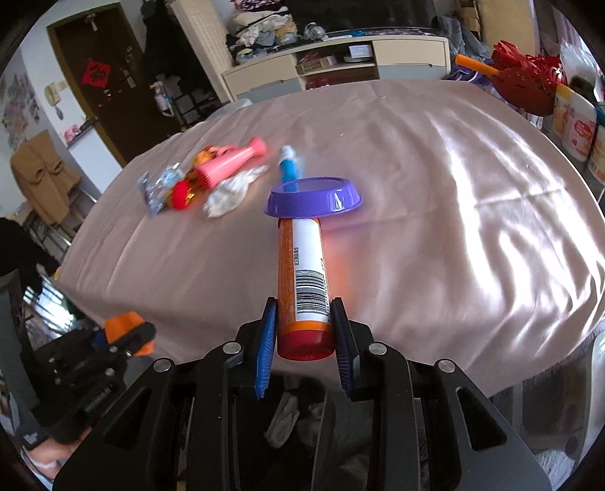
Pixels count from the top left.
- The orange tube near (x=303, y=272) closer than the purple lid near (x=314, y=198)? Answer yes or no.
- Yes.
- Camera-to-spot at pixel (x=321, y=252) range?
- 0.135 m.
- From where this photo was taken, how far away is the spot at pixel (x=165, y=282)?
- 0.199 m.
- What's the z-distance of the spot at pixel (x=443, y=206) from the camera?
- 0.159 m.
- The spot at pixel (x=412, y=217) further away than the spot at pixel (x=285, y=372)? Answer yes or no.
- Yes.
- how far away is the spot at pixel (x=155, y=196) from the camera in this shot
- 0.270 m.
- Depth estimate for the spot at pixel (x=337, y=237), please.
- 0.173 m.
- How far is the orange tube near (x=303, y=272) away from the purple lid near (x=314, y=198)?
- 0.050 m.
